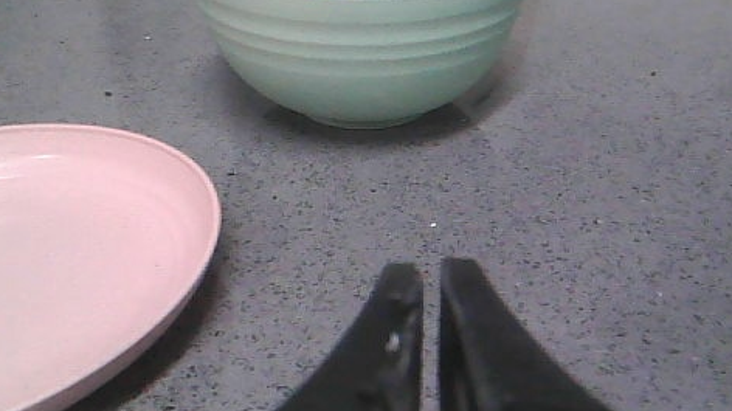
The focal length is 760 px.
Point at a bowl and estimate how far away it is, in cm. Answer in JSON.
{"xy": [374, 56], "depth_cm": 36.5}
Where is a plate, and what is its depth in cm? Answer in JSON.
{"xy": [75, 231], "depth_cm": 33.4}
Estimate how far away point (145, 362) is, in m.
0.275
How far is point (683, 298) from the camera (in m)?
0.317
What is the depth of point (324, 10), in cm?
34.6
